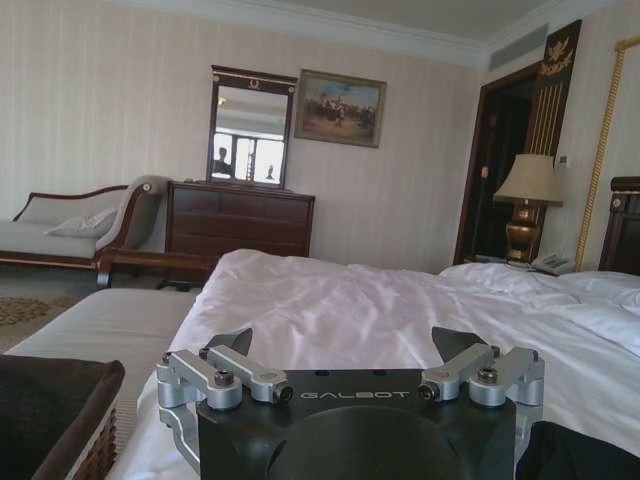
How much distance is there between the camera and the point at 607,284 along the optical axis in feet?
5.960

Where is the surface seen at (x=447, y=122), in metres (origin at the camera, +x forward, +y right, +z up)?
(3.836, 1.220, 1.197)

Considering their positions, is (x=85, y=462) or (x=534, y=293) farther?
(x=534, y=293)

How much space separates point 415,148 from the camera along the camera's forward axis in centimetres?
382.8

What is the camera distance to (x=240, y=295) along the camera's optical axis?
41.67 inches

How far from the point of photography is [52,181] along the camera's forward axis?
335.0 cm

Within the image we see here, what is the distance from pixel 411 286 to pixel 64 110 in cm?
332.5

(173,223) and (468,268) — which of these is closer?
(468,268)

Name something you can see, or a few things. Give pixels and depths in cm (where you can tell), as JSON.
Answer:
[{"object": "clothes", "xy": [579, 456]}, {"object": "basket", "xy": [50, 419], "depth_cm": 53.8}]

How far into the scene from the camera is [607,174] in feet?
7.694

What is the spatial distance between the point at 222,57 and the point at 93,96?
3.720 feet

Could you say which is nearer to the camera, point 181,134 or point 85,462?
point 85,462

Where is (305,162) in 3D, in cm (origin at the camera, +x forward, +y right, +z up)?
(368.6, -15.5, 77.2)

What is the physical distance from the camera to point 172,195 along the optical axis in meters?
3.079

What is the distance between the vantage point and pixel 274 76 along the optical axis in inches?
136.12

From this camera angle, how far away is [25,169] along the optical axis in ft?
10.818

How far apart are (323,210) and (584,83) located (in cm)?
222.0

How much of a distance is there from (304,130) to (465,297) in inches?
102.20
